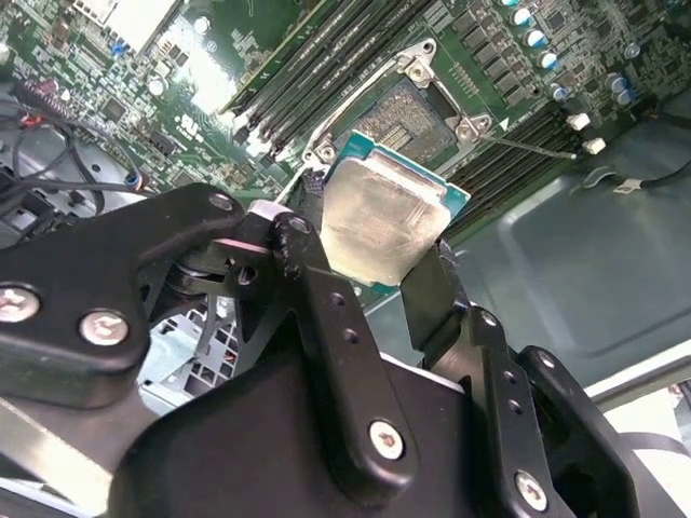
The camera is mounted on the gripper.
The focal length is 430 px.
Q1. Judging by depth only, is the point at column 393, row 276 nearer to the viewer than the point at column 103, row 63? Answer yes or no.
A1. yes

